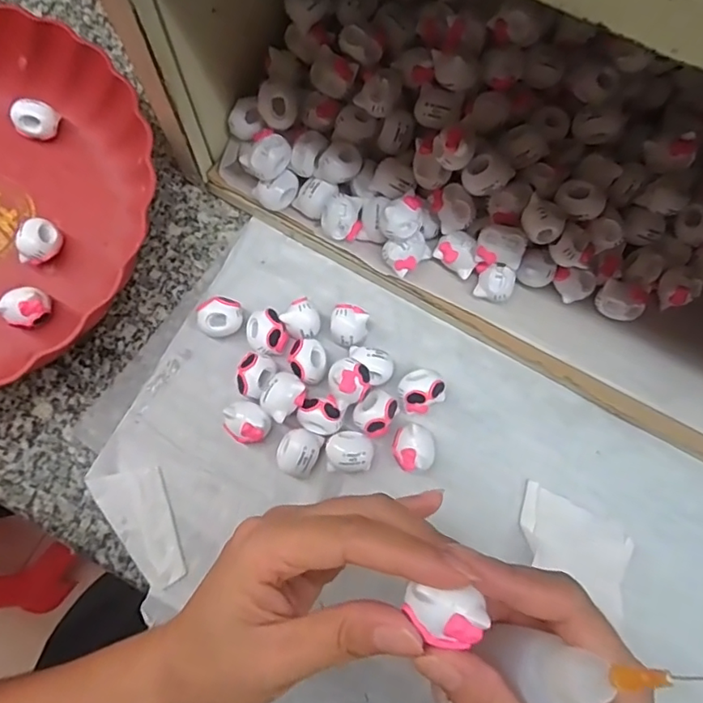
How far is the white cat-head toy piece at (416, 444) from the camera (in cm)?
29.7
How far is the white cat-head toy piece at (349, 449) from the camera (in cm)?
29.6
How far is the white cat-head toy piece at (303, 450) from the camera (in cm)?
29.5
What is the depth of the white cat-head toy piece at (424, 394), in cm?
30.5
